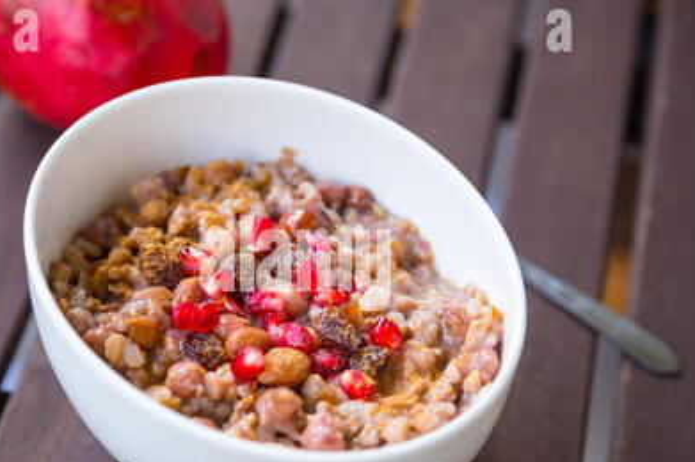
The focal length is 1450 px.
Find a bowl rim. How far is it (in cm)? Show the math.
Location: (215, 434)
Opposite edges: (27, 203), (511, 377)
Size in pixels = sqrt((511 - 27)^2 + (377 - 203)^2) = 514 px
True size ≈ 13.3 cm
Distance = focal length * true size / size in pixels = 1450 * 13.3 / 514 = 37.5 cm
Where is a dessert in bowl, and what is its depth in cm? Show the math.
Location: (281, 324)
Opposite edges: (39, 167), (487, 430)
Size in pixels = sqrt((487 - 39)^2 + (430 - 167)^2) = 519 px
True size ≈ 15.0 cm
Distance = focal length * true size / size in pixels = 1450 * 15.0 / 519 = 41.9 cm
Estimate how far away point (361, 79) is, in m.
0.56
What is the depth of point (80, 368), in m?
0.38
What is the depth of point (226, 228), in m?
0.43
